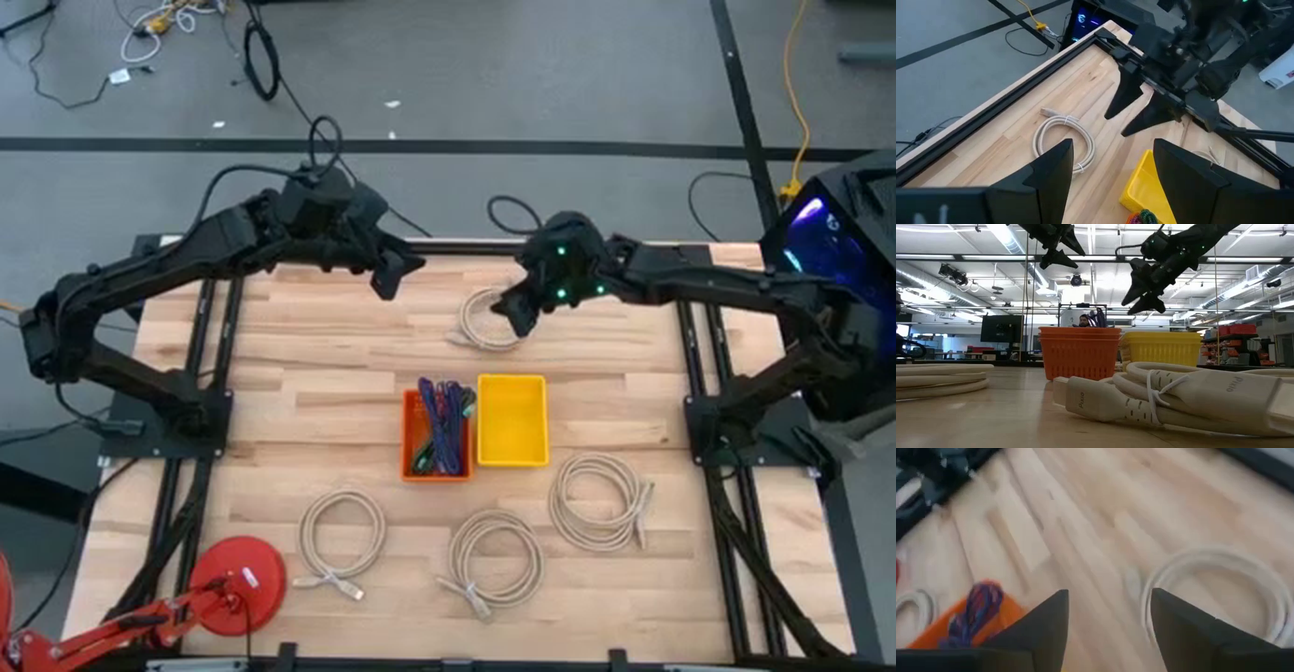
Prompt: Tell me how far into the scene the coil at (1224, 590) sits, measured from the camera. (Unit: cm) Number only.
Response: 24.4

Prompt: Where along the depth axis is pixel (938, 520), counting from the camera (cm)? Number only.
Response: 49.0

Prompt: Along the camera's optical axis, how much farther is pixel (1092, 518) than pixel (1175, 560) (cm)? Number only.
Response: 6.7

